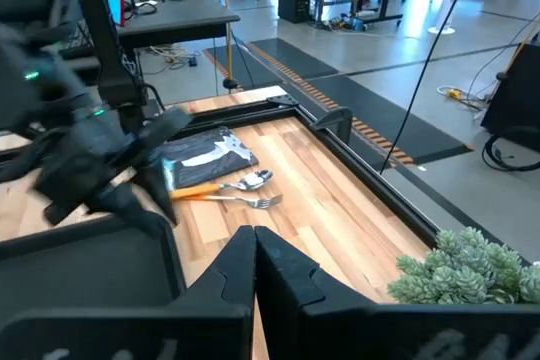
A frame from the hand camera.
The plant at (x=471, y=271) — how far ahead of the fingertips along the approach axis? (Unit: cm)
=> Approx. 12.4 centimetres
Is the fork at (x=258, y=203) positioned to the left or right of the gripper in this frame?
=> Right
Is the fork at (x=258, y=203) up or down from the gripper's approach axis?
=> Down
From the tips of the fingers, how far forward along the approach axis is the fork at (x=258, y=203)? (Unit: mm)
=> Approx. 395 millimetres
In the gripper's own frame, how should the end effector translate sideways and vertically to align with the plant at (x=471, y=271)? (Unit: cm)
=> Right by 19.0 centimetres / down by 10.4 centimetres
